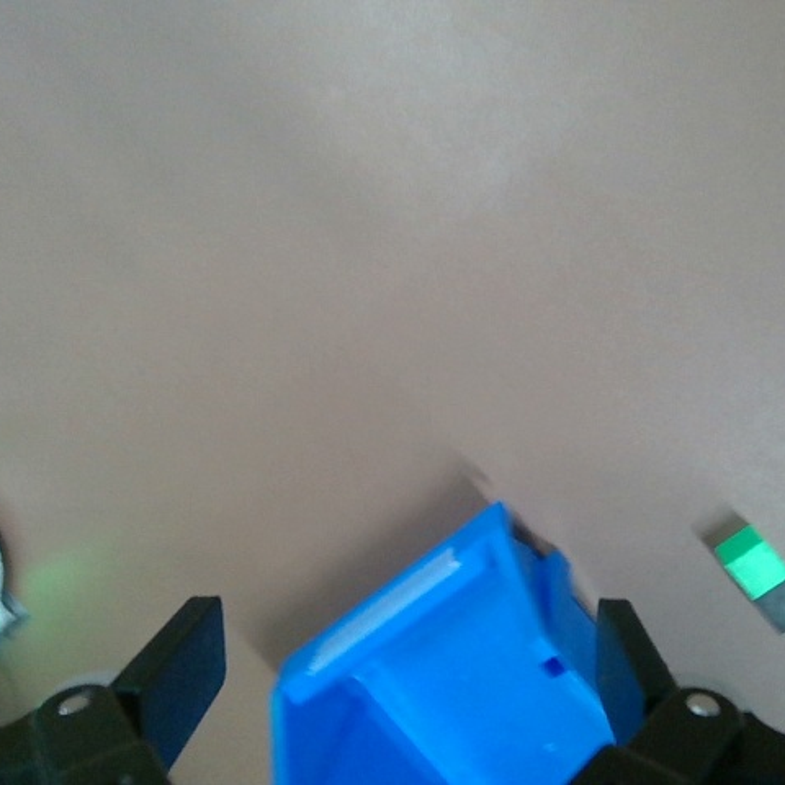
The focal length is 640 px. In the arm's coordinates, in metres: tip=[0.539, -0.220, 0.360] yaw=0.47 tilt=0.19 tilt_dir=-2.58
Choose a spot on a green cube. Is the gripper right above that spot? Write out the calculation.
Green cube: at (749, 565)
Where the gripper would land: (521, 428)
Error right in the image ≈ 0.181 m
Error up in the image ≈ -0.109 m
Image right, in the arm's axes = (cos(yaw), sin(yaw)) = (cos(0.47), sin(0.47)) = (0.892, 0.453)
Image up, in the arm's axes = (-sin(yaw), cos(yaw)) = (-0.453, 0.892)
Move = error right × image right + error up × image up = 0.181 × (0.892, 0.453) + (-0.109) × (-0.453, 0.892) = (0.211, -0.015) m
Target = tip + move = (0.539, -0.220) + (0.211, -0.015) = (0.750, -0.235) m
Length of the move = √(0.211² + (-0.015)²) = 0.212 m
Lined up (within 0.02 m)? 0.212 ≥ 0.02, so no
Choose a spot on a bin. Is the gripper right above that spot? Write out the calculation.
Bin: at (414, 615)
Where the gripper would land: (521, 428)
Error right in the image ≈ -0.077 m
Error up in the image ≈ -0.136 m
Image right, in the arm's axes = (cos(yaw), sin(yaw)) = (cos(0.47), sin(0.47)) = (0.892, 0.453)
Image up, in the arm's axes = (-sin(yaw), cos(yaw)) = (-0.453, 0.892)
Move = error right × image right + error up × image up = -0.077 × (0.892, 0.453) + (-0.136) × (-0.453, 0.892) = (-0.007, -0.156) m
Target = tip + move = (0.539, -0.220) + (-0.007, -0.156) = (0.532, -0.376) m
Length of the move = √((-0.007)² + (-0.156)²) = 0.156 m
Lined up (within 0.02 m)? 0.156 ≥ 0.02, so no
